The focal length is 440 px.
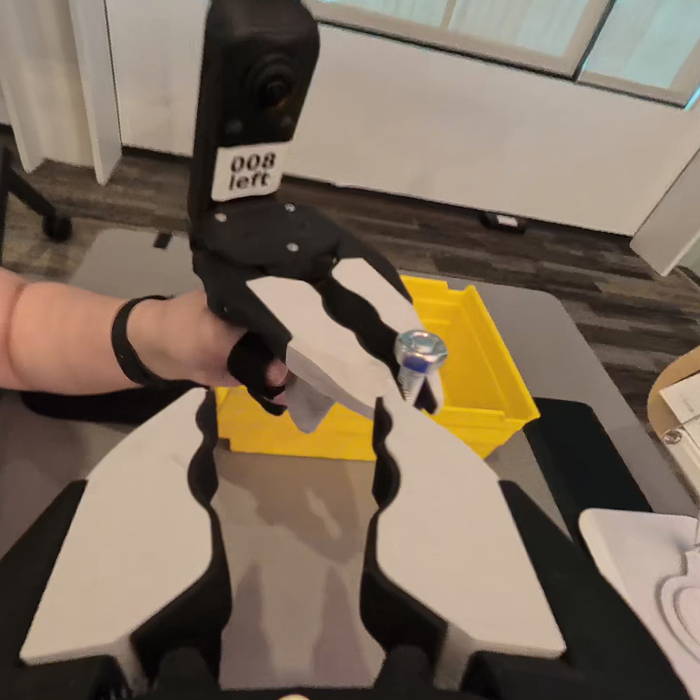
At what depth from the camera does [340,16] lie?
2.507 m

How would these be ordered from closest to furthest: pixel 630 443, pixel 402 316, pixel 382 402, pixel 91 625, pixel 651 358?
1. pixel 91 625
2. pixel 382 402
3. pixel 402 316
4. pixel 630 443
5. pixel 651 358

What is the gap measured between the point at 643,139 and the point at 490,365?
3.187 metres

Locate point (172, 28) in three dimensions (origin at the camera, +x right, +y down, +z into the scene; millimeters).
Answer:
(-890, -1532, 2345)

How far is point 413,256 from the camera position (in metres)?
2.540

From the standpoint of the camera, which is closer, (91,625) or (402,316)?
(91,625)

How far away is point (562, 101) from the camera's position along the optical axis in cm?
283.8

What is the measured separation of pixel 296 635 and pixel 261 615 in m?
0.031

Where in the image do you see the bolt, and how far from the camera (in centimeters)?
[418,355], 15.8 centimeters

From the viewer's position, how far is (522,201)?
125.09 inches

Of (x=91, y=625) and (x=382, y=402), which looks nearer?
(x=91, y=625)

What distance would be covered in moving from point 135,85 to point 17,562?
296.6 cm

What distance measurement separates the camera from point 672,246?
311.0 cm

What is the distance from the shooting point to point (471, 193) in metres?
3.093

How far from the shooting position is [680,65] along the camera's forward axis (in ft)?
9.396

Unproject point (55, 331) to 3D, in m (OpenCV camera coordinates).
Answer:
(-0.231, -0.012, 0.326)

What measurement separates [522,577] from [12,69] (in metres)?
2.829

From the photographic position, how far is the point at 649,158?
3.091 metres

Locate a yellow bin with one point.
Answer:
[487,403]
